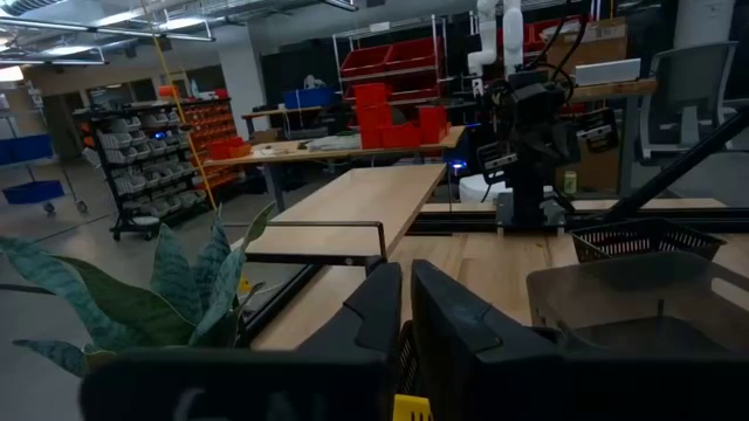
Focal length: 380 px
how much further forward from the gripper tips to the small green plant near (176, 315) The small green plant near (176, 315) is 12.1 cm ahead.
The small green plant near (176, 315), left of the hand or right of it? Hmm, left.
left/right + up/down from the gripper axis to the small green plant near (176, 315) In the end effector's frame, pointing the fingers straight at the small green plant near (176, 315) calls for a shift of 14.8 cm left and 9.8 cm down.
